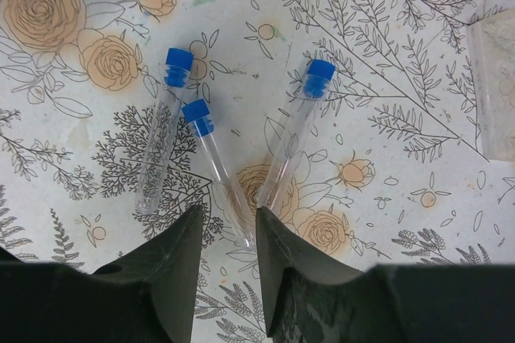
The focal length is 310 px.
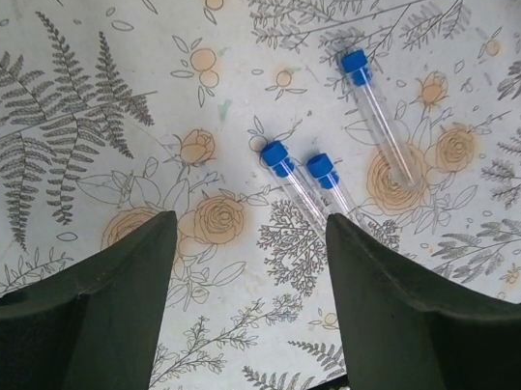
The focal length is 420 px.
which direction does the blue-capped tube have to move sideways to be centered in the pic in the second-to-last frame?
right
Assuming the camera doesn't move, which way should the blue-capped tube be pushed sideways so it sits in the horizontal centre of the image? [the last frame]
left
